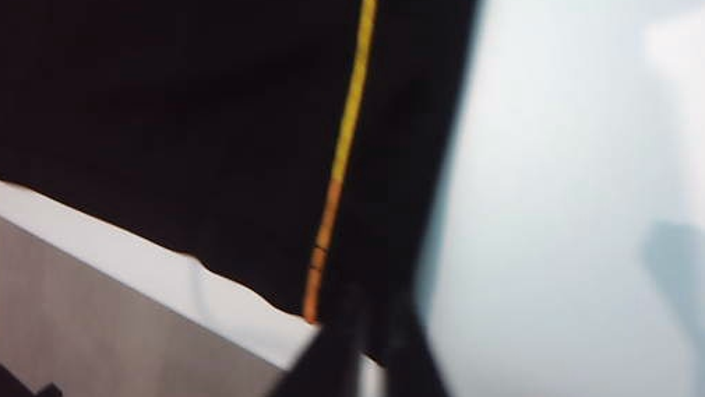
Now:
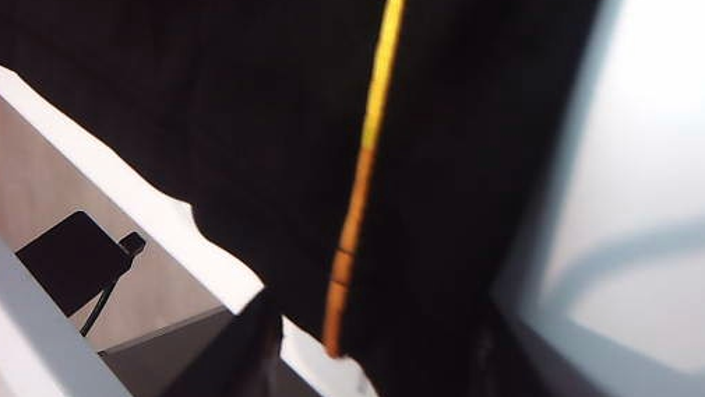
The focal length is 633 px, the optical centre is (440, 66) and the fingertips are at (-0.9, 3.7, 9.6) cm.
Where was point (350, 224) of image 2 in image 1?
[324, 230]
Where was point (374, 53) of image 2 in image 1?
[341, 123]
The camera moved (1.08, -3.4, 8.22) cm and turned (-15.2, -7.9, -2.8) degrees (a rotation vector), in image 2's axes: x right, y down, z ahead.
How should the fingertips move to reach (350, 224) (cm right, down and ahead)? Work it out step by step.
Same point in image 1: (324, 230)
Lens distortion: small
With the camera's turn undone = (324, 230) rotated by (15.2, 7.9, 2.8) degrees = (412, 54)
Parallax in y = 54 − 224 = -170 px
Pixels from centre = 54 − 66 = -12 px
Depth = (focal length × move down − pixels from centre × move ahead) / parallax = (633 × (-3.4) − (-12) × 8.22) / (-170) = (-2152.2 − (-98.64)) / (-170) = -2053.56 / (-170) = 12.1 cm
Right of the camera = (x − centre x) × depth / focal length = (350 − 440) × 12.1 / 633 = -1.7 cm
Down from the camera = (y − centre y) × depth / focal length = (224 − 66) × 12.1 / 633 = 3.0 cm
Offset = (right, down, depth) − fingertips = (-1.7, 3.0, 12.1) − (-0.9, 3.7, 9.6) = (-0.8, -0.7, 2.5) cm
Between the fingers? no
